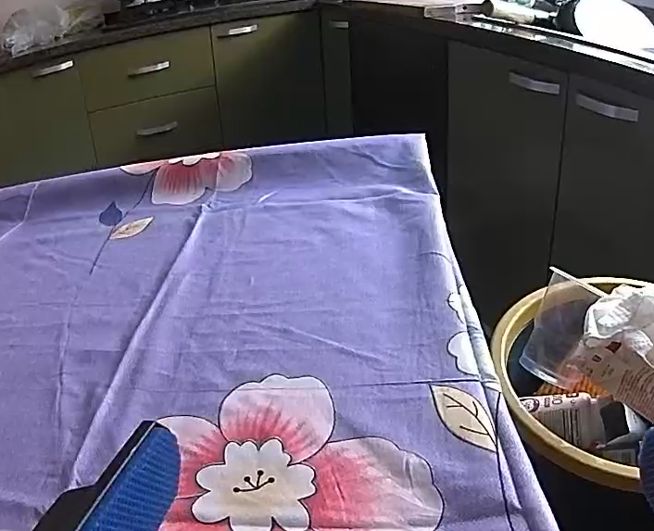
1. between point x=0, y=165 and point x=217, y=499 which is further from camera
Point x=0, y=165.
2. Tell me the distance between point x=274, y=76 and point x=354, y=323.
About 173.4 cm.
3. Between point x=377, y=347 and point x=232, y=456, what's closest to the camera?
Point x=232, y=456.
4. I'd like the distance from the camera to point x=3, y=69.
About 163.2 cm.
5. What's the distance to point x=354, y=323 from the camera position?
About 38.7 cm.
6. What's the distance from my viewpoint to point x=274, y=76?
About 195.6 cm.
